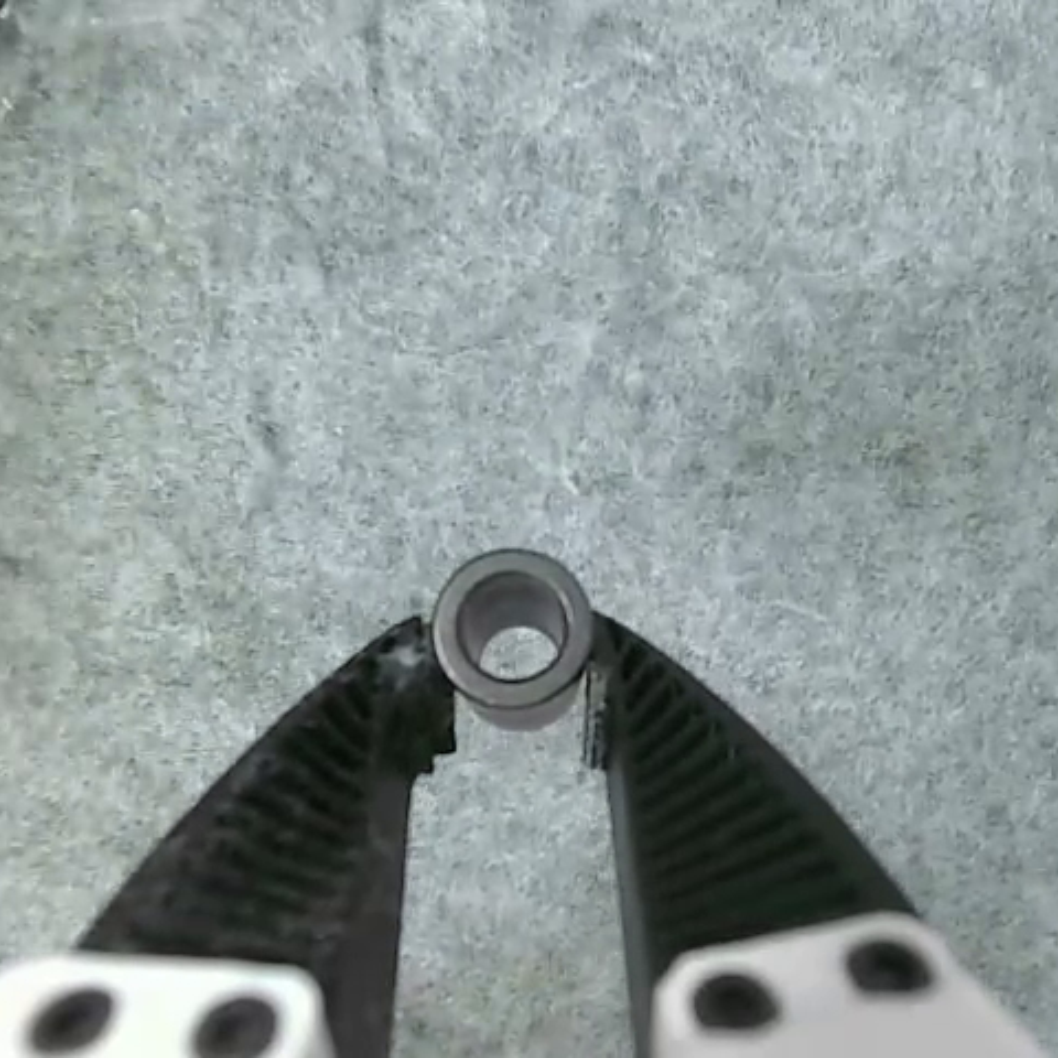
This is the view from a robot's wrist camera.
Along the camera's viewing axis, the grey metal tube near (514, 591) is 12.4 cm out.
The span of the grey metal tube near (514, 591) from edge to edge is 2.0 cm.
